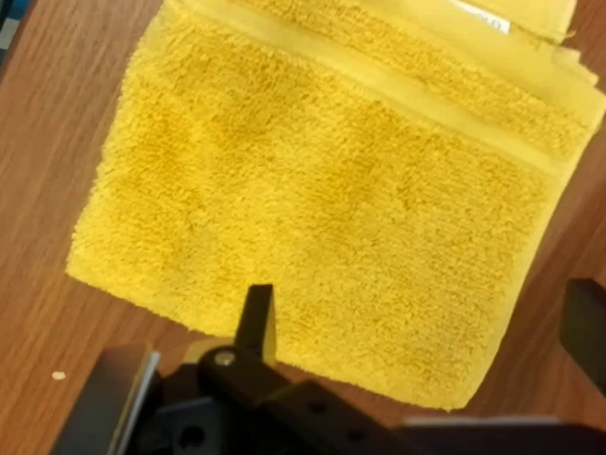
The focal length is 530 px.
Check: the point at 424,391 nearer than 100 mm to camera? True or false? false
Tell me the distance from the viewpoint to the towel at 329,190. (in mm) 227 mm
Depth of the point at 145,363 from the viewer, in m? 0.108 m
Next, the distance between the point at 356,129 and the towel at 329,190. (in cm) 2.8 cm
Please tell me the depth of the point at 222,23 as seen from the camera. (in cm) 21.1 cm
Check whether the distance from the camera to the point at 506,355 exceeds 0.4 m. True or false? false
